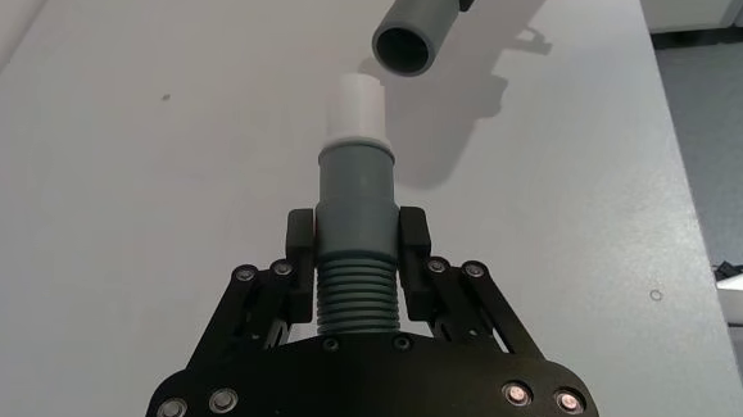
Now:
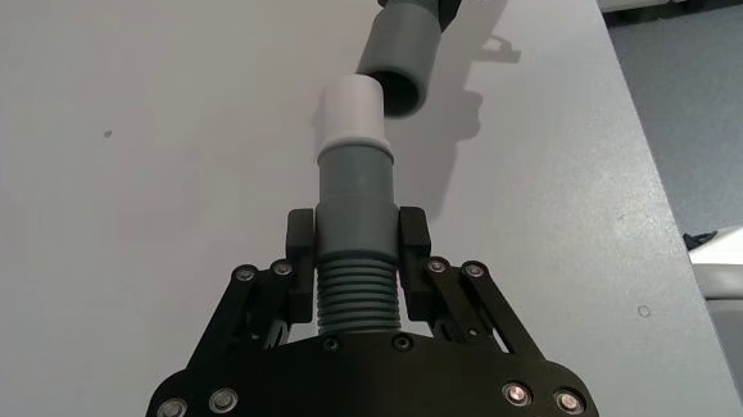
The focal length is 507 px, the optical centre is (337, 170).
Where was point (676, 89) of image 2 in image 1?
[730, 116]
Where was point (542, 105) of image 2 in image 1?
[570, 98]
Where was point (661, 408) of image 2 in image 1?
[661, 403]
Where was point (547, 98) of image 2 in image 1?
[576, 91]
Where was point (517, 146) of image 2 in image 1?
[541, 135]
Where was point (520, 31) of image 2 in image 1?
[556, 25]
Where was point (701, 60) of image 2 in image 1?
out of view
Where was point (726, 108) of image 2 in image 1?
out of view
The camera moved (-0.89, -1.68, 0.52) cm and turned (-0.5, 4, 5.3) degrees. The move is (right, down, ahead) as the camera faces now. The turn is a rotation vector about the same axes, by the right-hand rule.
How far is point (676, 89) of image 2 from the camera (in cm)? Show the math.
Match in image 1: (730, 116)
Lens distortion: small
With the camera's turn undone = (730, 116) rotated by (0.5, -4, -5.3) degrees = (670, 81)
Disparity in y = 81 - 89 = -8 px, too small to triangulate
Depth ~ 108.4 cm
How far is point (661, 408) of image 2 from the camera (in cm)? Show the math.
Match in image 1: (661, 403)
Lens distortion: small
With the camera's turn undone = (661, 403) rotated by (0.5, -4, -5.3) degrees = (631, 360)
Disparity in y = 360 - 408 = -48 px
Pixels from centre = 360 - 170 = 190 px
Depth = (focal length * move down - pixels from centre * move ahead) / disparity = (507 * (-1.68) - 190 * 0.52) / (-48) = (-851.76 - 98.8) / (-48) = -950.56 / (-48) = 19.8 cm
